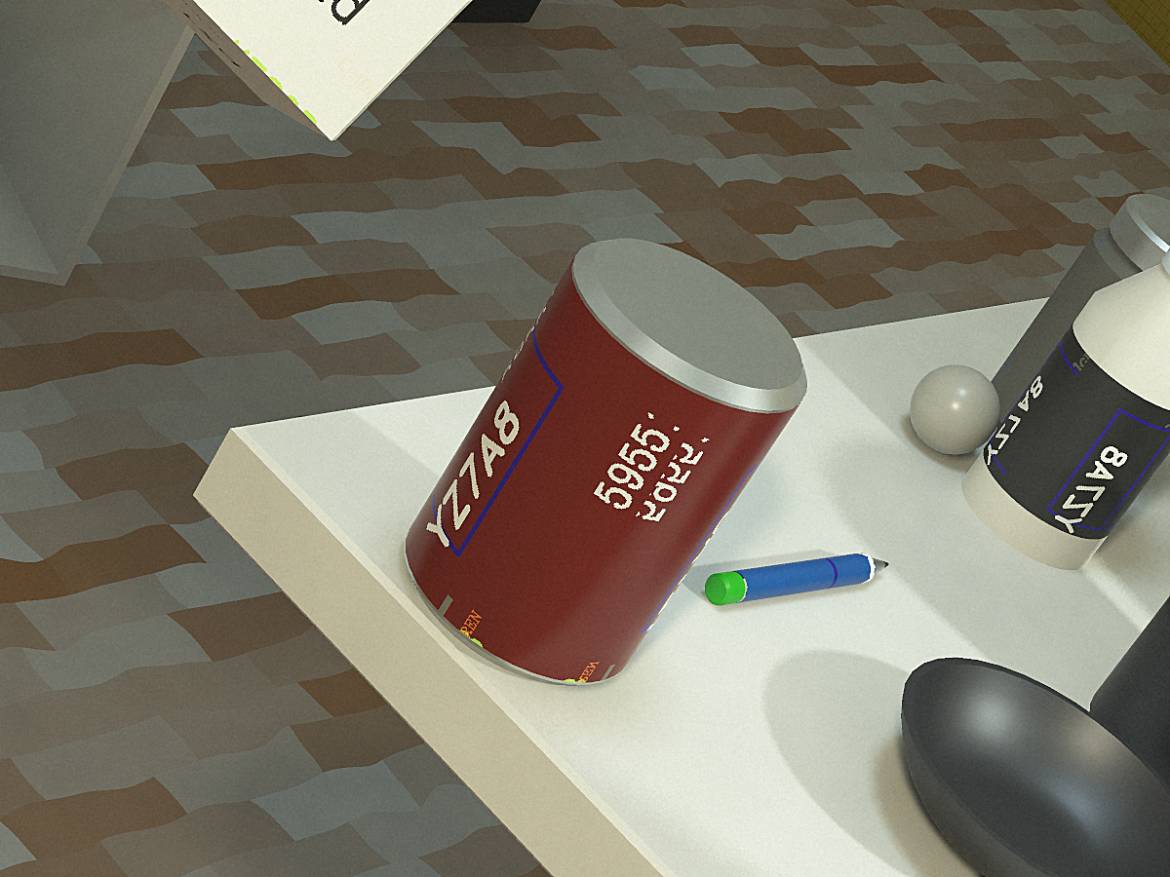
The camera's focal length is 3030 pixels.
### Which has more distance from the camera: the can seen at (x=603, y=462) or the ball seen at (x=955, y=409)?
For the ball seen at (x=955, y=409) versus the can seen at (x=603, y=462), the deeper object is the ball.

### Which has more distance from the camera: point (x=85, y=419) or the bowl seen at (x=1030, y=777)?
For the bowl seen at (x=1030, y=777) versus point (x=85, y=419), the deeper object is point (x=85, y=419).

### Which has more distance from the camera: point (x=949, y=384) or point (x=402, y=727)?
For point (x=402, y=727) versus point (x=949, y=384), the deeper object is point (x=402, y=727).

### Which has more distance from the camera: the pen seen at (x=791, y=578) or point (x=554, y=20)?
For point (x=554, y=20) versus the pen seen at (x=791, y=578), the deeper object is point (x=554, y=20).

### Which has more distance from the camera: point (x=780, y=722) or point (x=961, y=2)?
For point (x=961, y=2) versus point (x=780, y=722), the deeper object is point (x=961, y=2).

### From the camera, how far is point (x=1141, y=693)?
The z-distance from the camera to point (x=1141, y=693) is 98.5 cm.

